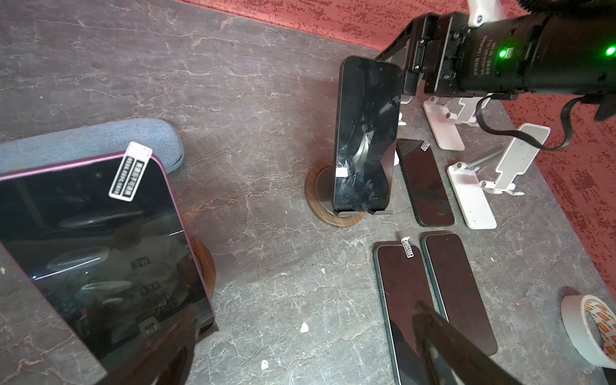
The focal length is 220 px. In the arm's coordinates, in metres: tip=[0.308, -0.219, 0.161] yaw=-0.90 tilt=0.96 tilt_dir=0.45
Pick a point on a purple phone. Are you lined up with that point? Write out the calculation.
Purple phone: at (103, 252)
Where the gripper would land if it went straight down: (260, 311)
Gap right in the picture ≈ -0.102 m
Gap up in the picture ≈ 0.030 m
Picture right, in the arm's axes = (cos(yaw), sin(yaw)) = (cos(-0.90), sin(-0.90)) = (0.622, -0.783)
Picture up, in the arm's axes = (-sin(yaw), cos(yaw)) = (0.783, 0.622)
Move = gap right · picture right + gap up · picture up = -0.102 · (0.622, -0.783) + 0.030 · (0.783, 0.622) = (-0.040, 0.099) m
New position = tip + move = (0.308, -0.219) + (-0.040, 0.099) = (0.268, -0.120) m
Distance to move = √((-0.040)² + 0.099²) = 0.107 m
Lined up (within 0.02 m)? 0.107 ≥ 0.02, so no
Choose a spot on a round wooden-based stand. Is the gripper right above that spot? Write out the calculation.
Round wooden-based stand: at (319, 186)
Where the gripper would land if it went straight down: (260, 311)
Gap right in the picture ≈ 0.066 m
Gap up in the picture ≈ 0.139 m
Picture right, in the arm's axes = (cos(yaw), sin(yaw)) = (cos(-0.90), sin(-0.90)) = (0.622, -0.783)
Picture up, in the arm's axes = (-sin(yaw), cos(yaw)) = (0.783, 0.622)
Move = gap right · picture right + gap up · picture up = 0.066 · (0.622, -0.783) + 0.139 · (0.783, 0.622) = (0.150, 0.035) m
New position = tip + move = (0.308, -0.219) + (0.150, 0.035) = (0.458, -0.184) m
Distance to move = √(0.150² + 0.035²) = 0.154 m
Lined up (within 0.02 m)? 0.154 ≥ 0.02, so no
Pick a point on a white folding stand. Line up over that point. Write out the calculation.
White folding stand: at (518, 154)
Where the gripper would land if it went straight down: (260, 311)
Gap right in the picture ≈ 0.343 m
Gap up in the picture ≈ 0.186 m
Picture right, in the arm's axes = (cos(yaw), sin(yaw)) = (cos(-0.90), sin(-0.90)) = (0.622, -0.783)
Picture up, in the arm's axes = (-sin(yaw), cos(yaw)) = (0.783, 0.622)
Move = gap right · picture right + gap up · picture up = 0.343 · (0.622, -0.783) + 0.186 · (0.783, 0.622) = (0.359, -0.153) m
New position = tip + move = (0.308, -0.219) + (0.359, -0.153) = (0.667, -0.372) m
Distance to move = √(0.359² + (-0.153)²) = 0.390 m
Already lined up (within 0.02 m)? 0.390 ≥ 0.02, so no
